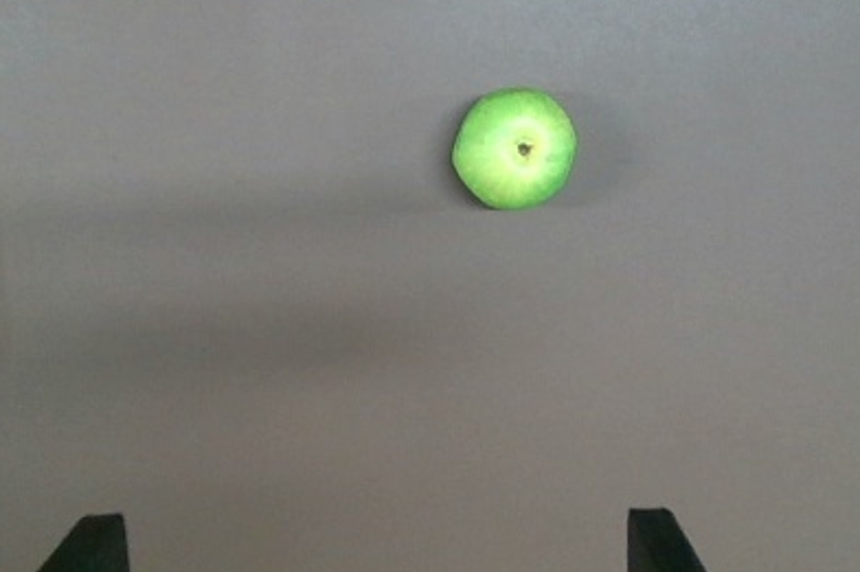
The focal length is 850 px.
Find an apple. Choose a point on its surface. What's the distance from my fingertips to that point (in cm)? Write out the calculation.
Where the fingertips would meet: pixel (379, 527), depth ≈ 16.4 cm
Apple: pixel (514, 147), depth ≈ 53.0 cm
Forward = object depth − fingertip depth = 53.0 − 16.4 = 36.6 cm
Right of the fingertips ≈ 6.0 cm
Down from the fingertips ≈ -10.4 cm
Total distance = √(forward² + right² + down²) = √(36.6² + 6.0² + (-10.4)²) = 38.5 cm
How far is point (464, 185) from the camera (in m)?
0.590
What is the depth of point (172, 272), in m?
0.609
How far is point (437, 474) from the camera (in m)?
0.628
